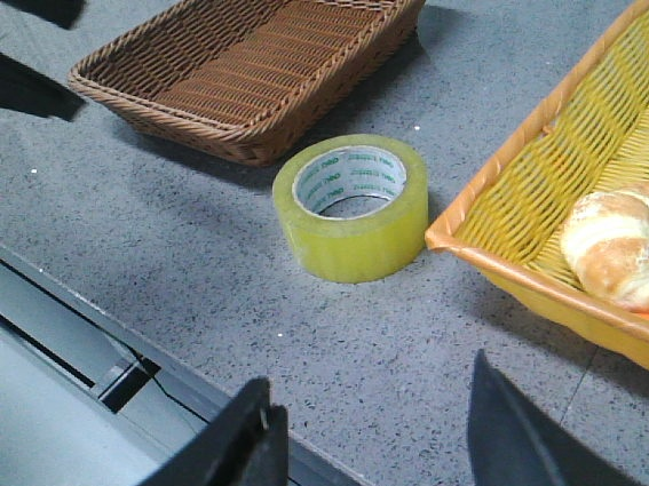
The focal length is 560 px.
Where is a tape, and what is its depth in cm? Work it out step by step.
Pixel: (359, 248)
Endpoints: (276, 208), (427, 208)
Apparent size = 427 - 276 = 151 px
Actual size ≈ 10.4 cm
Depth = focal length · actual size / apparent size = 560 · 10.4 / 151 = 38.6 cm
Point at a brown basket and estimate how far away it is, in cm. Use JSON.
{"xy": [227, 79], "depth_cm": 59.0}
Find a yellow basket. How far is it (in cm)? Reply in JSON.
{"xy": [642, 111], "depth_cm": 46.8}
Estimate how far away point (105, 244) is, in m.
0.46
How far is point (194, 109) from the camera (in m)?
0.56
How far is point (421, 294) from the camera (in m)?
0.38
